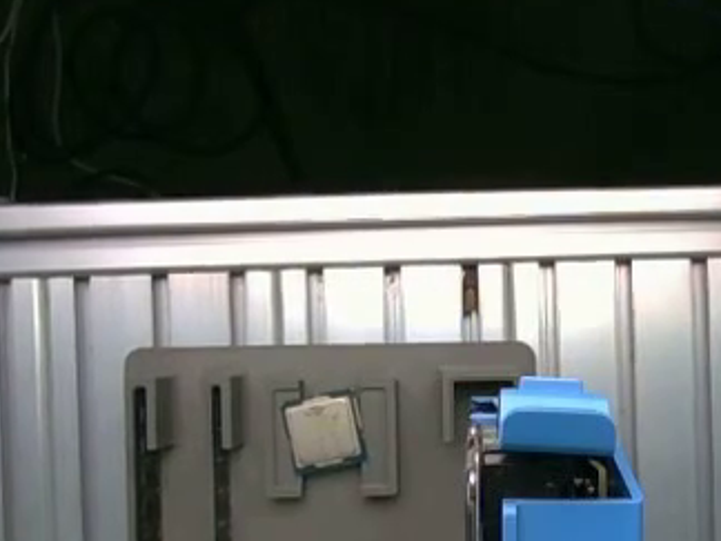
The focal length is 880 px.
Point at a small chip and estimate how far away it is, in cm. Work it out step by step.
Pixel: (323, 424)
Edge pixels: (318, 396), (332, 468)
Apparent size = √((332 - 318)² + (468 - 396)²) = 73 px
Actual size ≈ 3.6 cm
Depth = focal length × actual size / apparent size = 880 × 3.6 / 73 = 43.4 cm
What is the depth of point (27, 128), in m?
1.241
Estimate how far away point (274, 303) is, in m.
0.453
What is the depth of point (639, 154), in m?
1.271
